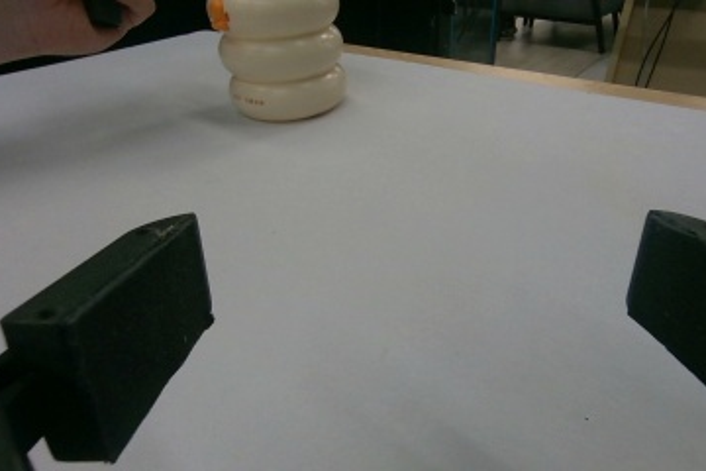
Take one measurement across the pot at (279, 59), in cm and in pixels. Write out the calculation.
Physical size: about 9.3 cm
Opposite edges: (222, 60), (340, 60)
Size in the image = 340 - 222 = 118 px
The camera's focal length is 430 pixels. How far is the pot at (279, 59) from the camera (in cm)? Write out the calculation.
Depth = focal length * physical size / size in the image = 430 * 9.3 / 118 = 33.9 cm
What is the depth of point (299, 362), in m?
0.165
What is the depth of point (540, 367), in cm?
15.7
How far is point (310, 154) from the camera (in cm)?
31.1
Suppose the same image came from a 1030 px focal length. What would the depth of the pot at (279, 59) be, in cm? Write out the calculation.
Depth = focal length * physical size / size in the image = 1030 * 9.3 / 118 = 81.2 cm
